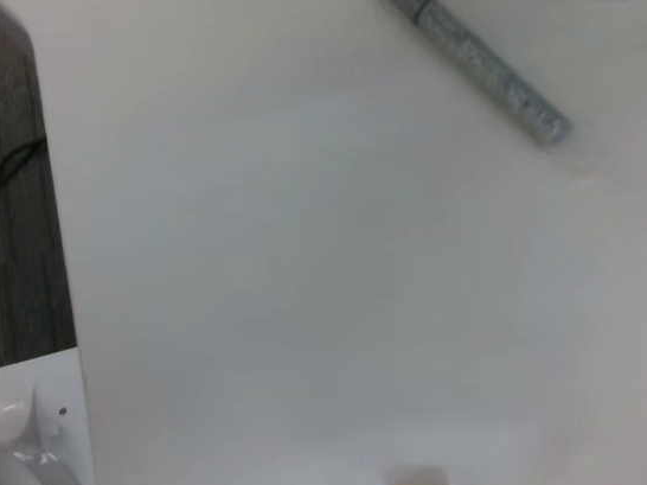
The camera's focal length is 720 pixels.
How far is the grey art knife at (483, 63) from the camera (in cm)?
28.8
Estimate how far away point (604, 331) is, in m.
0.272
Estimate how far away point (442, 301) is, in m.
0.281
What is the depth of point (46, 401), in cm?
79.2
